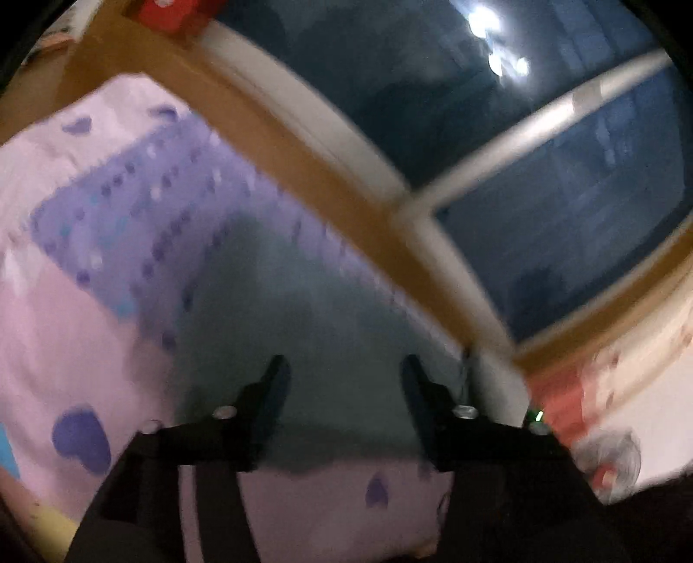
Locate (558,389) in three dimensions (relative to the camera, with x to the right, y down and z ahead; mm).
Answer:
(735, 343, 648)

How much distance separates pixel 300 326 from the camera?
0.693 ft

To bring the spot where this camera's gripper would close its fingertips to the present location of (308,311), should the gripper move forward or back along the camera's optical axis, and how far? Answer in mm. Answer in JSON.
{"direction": "forward", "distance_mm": 95}

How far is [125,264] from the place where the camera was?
0.116 metres

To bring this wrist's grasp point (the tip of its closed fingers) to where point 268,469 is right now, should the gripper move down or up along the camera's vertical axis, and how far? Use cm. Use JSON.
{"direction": "down", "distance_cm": 7.4}

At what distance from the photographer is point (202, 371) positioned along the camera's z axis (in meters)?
0.131

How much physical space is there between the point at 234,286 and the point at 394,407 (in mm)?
192

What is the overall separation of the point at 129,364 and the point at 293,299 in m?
0.141

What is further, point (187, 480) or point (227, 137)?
point (227, 137)

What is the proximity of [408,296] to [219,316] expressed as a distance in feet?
0.985

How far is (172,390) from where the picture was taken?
111mm

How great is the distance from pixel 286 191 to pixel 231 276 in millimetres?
149

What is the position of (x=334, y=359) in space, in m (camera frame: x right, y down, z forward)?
(-0.009, 0.059, 0.222)

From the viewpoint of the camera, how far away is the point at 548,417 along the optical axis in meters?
0.686

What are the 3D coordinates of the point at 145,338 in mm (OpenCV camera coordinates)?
(-106, 26, 111)

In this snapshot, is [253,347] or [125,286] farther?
[253,347]

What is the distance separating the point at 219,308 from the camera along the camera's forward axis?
0.160 m

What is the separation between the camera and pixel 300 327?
0.211 meters

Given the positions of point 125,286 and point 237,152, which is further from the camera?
point 237,152

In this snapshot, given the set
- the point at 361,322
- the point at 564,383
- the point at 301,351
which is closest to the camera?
the point at 301,351

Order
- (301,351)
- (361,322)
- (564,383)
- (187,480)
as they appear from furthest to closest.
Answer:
(564,383) → (361,322) → (301,351) → (187,480)

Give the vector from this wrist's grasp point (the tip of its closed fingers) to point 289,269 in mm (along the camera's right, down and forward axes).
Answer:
(-48, -53, 99)

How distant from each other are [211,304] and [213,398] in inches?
2.36

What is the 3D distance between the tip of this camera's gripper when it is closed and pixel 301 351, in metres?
0.077

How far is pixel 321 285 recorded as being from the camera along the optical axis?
254 millimetres

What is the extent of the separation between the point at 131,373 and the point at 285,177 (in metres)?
0.266

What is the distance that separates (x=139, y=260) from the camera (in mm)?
124
